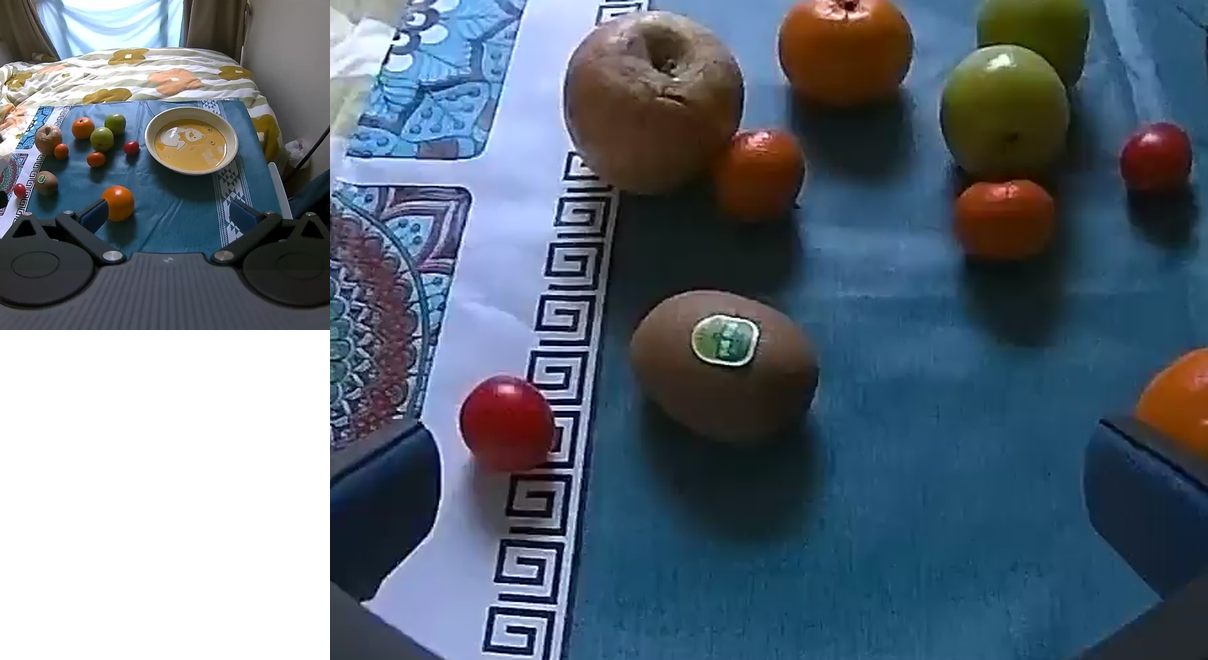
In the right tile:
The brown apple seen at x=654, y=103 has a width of 6.8 cm.
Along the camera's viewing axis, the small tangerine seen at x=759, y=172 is 37.8 cm out.
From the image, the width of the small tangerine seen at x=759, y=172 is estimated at 3.5 cm.
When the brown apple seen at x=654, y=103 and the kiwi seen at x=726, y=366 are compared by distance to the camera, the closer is the kiwi.
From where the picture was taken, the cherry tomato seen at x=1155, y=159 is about 38.7 cm away.
